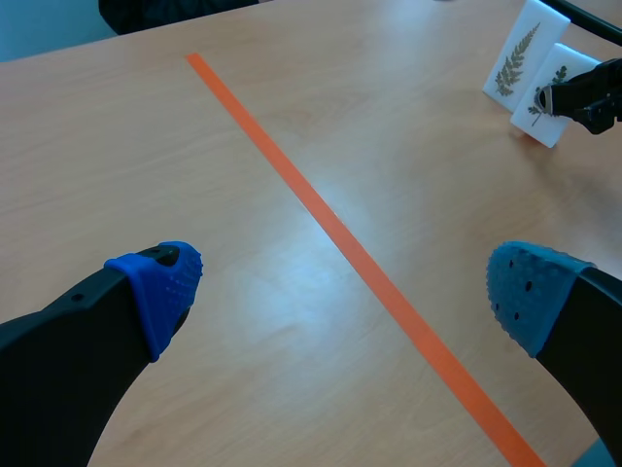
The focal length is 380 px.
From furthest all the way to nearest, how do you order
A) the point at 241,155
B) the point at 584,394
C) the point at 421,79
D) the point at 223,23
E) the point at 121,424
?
the point at 223,23 > the point at 421,79 > the point at 241,155 > the point at 121,424 > the point at 584,394

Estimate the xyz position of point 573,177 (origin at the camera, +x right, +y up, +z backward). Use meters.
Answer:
(0.268, 0.066, -0.391)

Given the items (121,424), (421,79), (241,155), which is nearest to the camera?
(121,424)

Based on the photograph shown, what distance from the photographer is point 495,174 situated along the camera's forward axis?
38.9cm

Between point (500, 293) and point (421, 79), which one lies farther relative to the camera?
point (421, 79)

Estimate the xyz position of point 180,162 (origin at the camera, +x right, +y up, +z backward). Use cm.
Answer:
(-13.5, 7.8, -38.3)

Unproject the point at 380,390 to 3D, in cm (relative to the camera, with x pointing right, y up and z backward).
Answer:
(4.7, -10.7, -27.1)

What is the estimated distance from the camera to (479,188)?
1.240 ft

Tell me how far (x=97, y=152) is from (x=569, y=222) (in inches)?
18.45

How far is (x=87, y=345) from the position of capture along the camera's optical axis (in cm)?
7.4

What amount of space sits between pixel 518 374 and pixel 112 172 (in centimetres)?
39.7

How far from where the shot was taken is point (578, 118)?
0.35 meters

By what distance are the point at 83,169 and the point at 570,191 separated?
0.48 metres

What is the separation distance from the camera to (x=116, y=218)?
34.3 centimetres

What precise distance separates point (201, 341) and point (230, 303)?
37 mm

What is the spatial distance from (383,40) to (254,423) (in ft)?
1.62

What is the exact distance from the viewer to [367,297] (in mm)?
311

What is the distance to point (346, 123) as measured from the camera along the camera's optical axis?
0.42 metres

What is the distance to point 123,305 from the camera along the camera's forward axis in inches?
3.27

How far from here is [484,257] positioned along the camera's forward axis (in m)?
0.33

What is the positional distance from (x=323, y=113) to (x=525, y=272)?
0.37m

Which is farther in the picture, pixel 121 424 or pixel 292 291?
pixel 292 291

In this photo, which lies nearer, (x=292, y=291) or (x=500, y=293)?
(x=500, y=293)
